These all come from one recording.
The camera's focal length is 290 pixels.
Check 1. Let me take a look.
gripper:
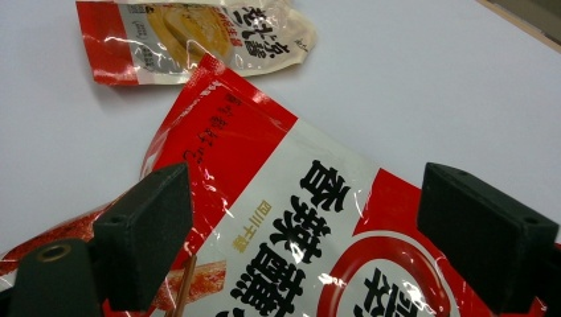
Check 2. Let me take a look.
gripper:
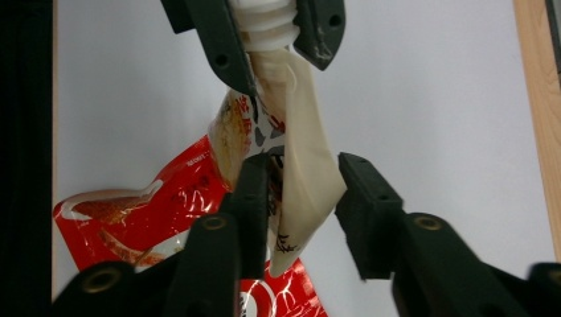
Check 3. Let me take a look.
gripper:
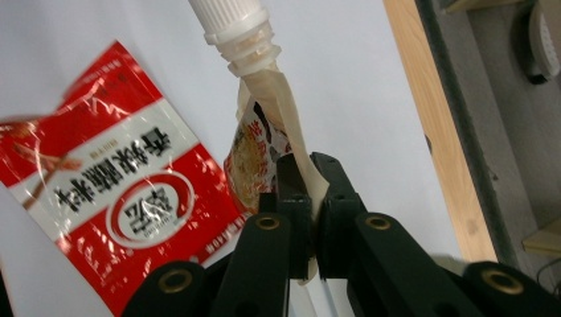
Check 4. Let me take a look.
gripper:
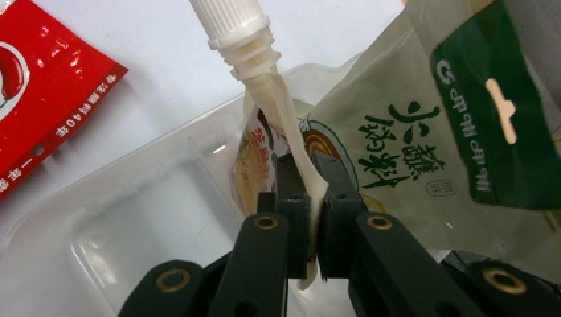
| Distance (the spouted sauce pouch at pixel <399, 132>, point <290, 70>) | 12.5 cm |
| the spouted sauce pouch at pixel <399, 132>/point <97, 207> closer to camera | the spouted sauce pouch at pixel <399, 132> |
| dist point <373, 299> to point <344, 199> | 2.6 cm |
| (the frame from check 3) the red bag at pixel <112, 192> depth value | 27.4 cm |
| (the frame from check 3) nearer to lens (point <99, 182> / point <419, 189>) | point <99, 182> |
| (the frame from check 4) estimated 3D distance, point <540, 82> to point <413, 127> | 6.7 cm |
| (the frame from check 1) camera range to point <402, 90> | 22.3 cm |
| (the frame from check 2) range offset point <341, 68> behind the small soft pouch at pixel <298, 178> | 22.3 cm |
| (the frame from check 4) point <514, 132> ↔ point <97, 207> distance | 23.9 cm |
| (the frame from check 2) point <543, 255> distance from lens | 32.2 cm |
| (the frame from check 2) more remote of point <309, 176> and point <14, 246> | point <14, 246> |
